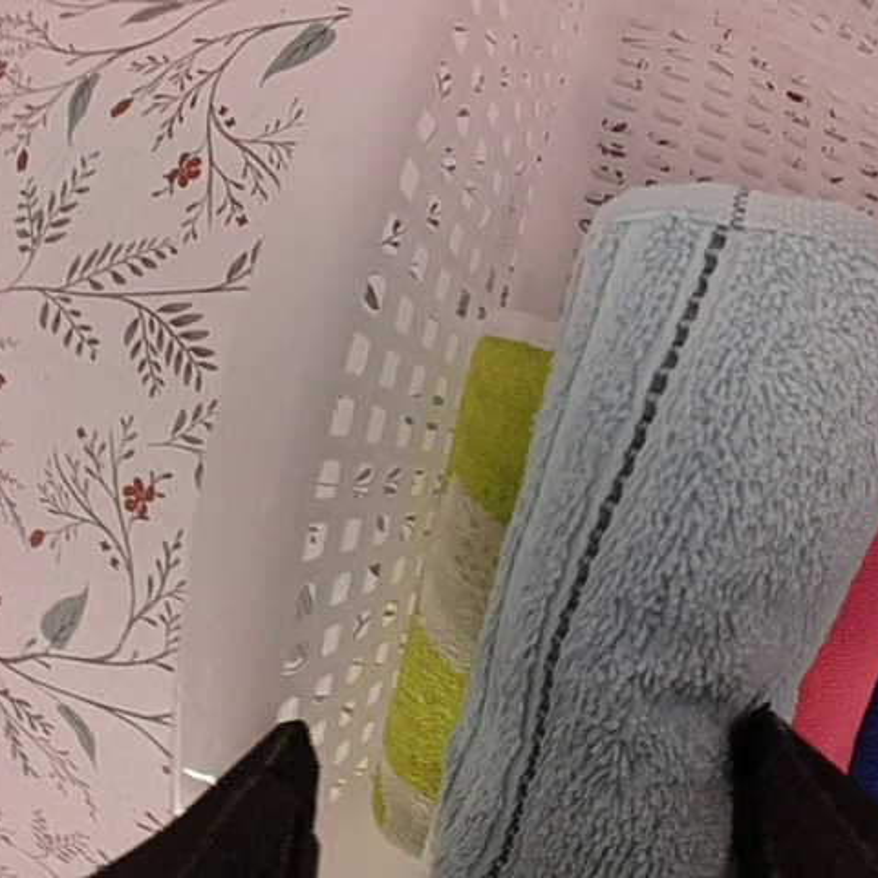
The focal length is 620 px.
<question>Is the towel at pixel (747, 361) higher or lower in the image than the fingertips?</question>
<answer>Higher.</answer>
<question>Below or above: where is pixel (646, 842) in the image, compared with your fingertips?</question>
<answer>Below.</answer>
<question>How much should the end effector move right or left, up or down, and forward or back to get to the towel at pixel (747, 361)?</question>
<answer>3.0 cm right, then 6.1 cm up, then 1.6 cm forward.</answer>
